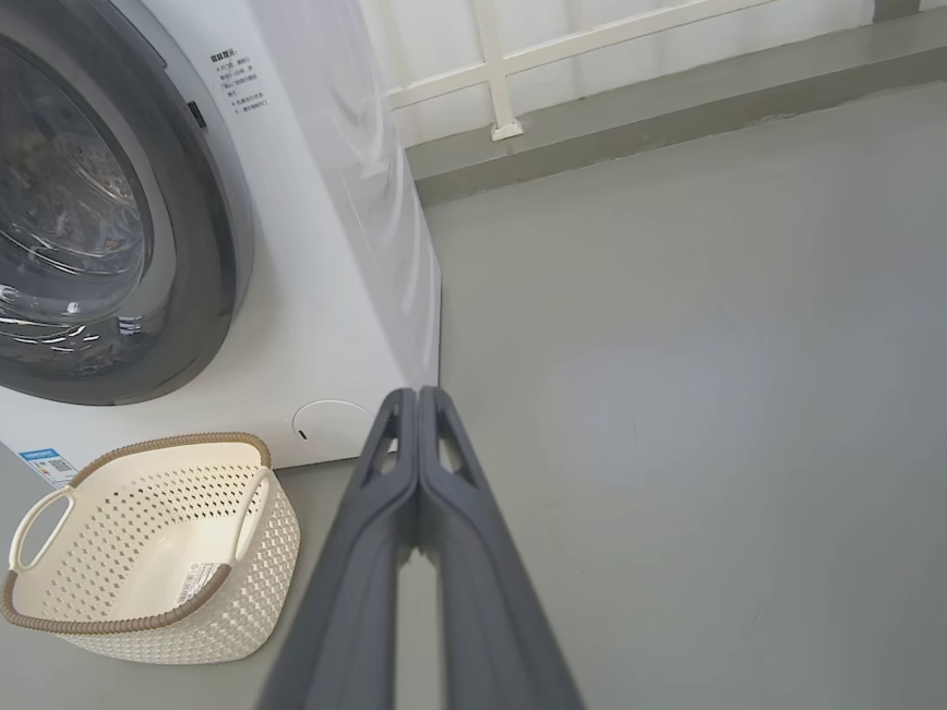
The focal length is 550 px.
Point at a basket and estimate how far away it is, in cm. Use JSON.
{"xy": [155, 577], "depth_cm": 64.6}
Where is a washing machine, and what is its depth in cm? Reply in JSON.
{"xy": [44, 117], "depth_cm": 47.6}
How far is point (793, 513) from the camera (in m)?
0.468
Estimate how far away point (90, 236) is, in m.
0.558
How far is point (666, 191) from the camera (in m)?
0.990
